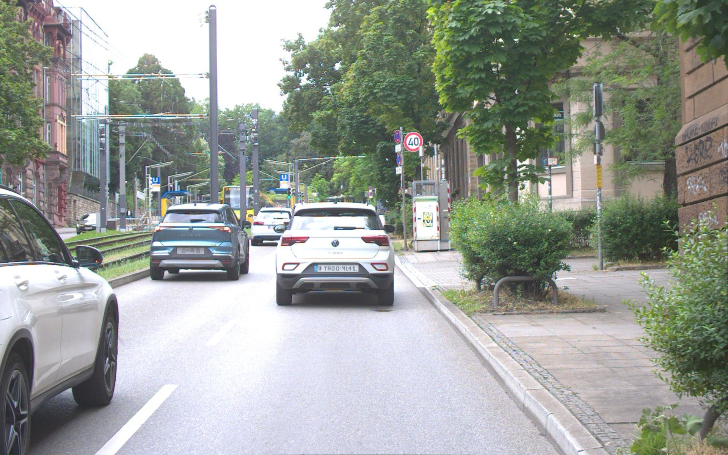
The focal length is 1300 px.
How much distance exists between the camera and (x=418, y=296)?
21406 millimetres

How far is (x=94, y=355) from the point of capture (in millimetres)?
8796

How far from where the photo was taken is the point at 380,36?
3983 centimetres

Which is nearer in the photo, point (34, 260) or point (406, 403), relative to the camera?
point (34, 260)

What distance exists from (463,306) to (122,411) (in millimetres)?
8541

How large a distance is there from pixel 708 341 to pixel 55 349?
379 cm

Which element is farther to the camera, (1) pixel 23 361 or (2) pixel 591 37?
(2) pixel 591 37

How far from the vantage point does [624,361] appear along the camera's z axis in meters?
11.1

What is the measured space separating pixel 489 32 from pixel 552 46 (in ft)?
3.03

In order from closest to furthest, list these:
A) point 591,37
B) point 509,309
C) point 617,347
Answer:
point 617,347 < point 509,309 < point 591,37

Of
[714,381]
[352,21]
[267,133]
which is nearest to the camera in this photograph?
[714,381]

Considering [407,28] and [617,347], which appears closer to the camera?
[617,347]

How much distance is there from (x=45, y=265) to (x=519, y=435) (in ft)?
10.7

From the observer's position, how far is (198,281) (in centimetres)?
2542

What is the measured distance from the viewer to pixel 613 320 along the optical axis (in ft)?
48.3

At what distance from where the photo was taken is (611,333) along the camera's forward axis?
43.7 ft

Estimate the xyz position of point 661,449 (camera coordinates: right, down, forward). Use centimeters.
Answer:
(156, 118, 678)

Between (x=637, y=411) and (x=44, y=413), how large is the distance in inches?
149

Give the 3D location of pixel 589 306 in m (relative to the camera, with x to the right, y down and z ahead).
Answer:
(2.80, 1.02, 15.97)

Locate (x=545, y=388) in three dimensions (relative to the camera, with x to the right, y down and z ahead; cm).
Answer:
(136, 122, 964)

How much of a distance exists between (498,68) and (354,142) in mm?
50141

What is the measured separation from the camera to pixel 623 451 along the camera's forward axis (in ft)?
24.1

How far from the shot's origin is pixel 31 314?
23.3ft
